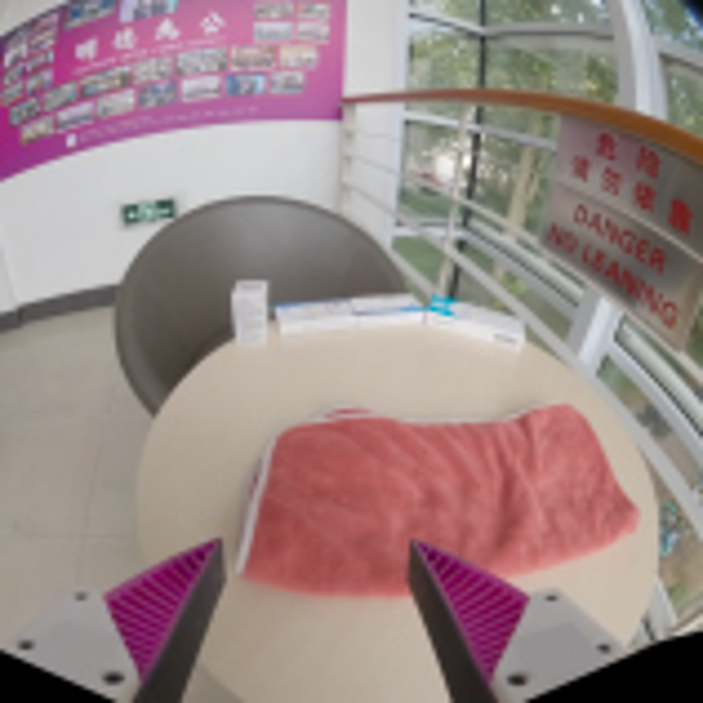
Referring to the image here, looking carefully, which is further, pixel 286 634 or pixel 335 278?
pixel 335 278

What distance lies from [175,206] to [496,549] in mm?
2343

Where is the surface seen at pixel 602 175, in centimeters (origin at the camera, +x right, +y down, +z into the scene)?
(46.6, -33.9, 54.4)

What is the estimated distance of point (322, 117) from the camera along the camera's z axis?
6.444 ft

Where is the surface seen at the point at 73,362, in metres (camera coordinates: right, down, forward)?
(-1.457, 0.014, 1.677)

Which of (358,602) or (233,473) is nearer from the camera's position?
(358,602)

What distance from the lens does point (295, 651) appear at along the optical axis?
20.5cm

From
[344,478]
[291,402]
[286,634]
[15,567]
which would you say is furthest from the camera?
[15,567]

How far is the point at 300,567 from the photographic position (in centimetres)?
24.1

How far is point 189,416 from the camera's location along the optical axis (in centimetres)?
39.2

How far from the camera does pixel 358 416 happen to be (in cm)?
37.8

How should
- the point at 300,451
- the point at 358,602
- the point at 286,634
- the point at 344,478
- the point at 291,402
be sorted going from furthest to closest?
1. the point at 291,402
2. the point at 300,451
3. the point at 344,478
4. the point at 358,602
5. the point at 286,634

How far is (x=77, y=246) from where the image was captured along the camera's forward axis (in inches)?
76.74

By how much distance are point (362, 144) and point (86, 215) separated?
171.3cm

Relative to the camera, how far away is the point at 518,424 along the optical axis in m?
0.386

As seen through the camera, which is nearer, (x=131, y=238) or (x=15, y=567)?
(x=15, y=567)

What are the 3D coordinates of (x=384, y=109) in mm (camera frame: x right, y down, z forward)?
(226, -1461, 1990)

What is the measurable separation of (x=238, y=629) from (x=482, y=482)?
24.1 cm

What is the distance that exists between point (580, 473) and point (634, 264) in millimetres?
422

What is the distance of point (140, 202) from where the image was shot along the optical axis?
6.368ft

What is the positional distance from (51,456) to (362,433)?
1481mm

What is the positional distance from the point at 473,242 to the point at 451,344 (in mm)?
2380

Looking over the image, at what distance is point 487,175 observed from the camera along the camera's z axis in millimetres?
2399
